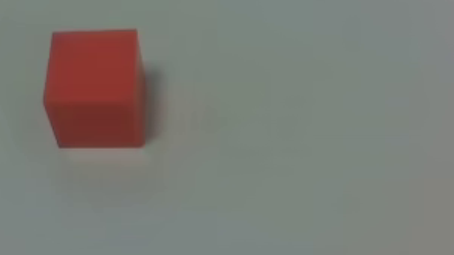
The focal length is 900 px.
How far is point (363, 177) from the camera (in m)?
0.396
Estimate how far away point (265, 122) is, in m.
0.420
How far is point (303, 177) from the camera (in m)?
0.399
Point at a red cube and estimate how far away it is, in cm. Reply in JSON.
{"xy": [96, 86], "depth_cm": 39.5}
